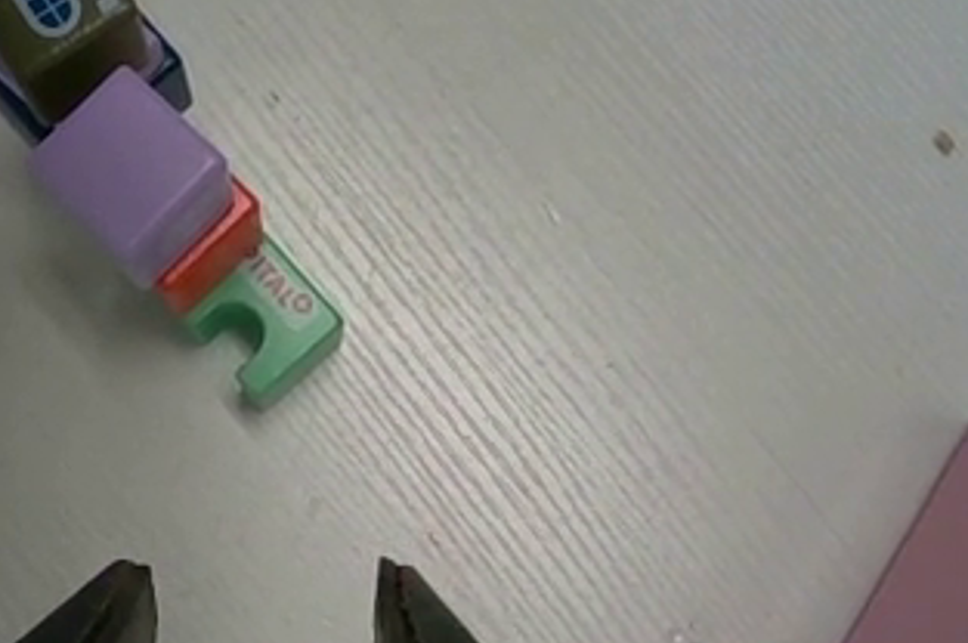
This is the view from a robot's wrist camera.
> Quick check: is the purple block near (143, 180) too wide for fingers that open to 2 cm?
yes
> left or right: which way must the purple block near (143, 180) shift to be centred horizontally in the frame?
right
